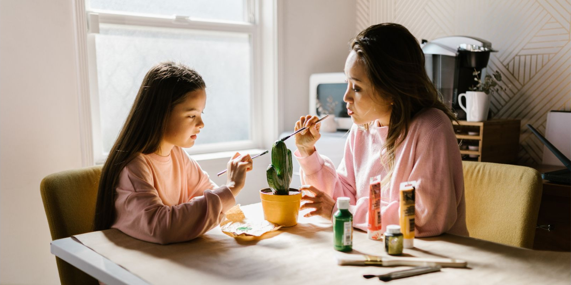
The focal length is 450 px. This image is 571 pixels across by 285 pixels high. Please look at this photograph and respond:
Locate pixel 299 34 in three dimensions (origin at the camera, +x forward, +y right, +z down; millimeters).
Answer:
(2793, 89, -672)

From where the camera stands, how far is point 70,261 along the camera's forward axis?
3.23 ft

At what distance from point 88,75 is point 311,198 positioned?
4.31 feet

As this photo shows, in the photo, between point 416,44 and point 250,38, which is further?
point 250,38

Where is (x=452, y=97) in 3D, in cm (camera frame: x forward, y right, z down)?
(218, 81, -22)

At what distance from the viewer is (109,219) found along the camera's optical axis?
121cm

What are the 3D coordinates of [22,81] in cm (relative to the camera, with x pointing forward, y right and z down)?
(185, -108, -25)

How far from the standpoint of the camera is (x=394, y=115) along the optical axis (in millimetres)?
1229

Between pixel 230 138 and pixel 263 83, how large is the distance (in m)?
0.40

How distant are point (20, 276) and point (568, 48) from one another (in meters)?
2.63

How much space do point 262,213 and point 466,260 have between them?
0.61 meters

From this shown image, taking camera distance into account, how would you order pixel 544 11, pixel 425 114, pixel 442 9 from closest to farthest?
pixel 425 114, pixel 544 11, pixel 442 9

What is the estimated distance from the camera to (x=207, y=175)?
1541 mm

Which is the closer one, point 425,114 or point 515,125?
point 425,114

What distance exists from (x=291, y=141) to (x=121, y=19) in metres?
1.09

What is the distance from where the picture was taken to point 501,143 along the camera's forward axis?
213cm

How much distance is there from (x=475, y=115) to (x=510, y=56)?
45cm

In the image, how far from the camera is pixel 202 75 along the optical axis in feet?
8.54

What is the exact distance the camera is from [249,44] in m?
2.77

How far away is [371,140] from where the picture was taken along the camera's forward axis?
1.34 metres

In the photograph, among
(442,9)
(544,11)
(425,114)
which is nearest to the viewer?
(425,114)

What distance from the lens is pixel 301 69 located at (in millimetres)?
2828

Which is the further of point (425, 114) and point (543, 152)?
point (543, 152)
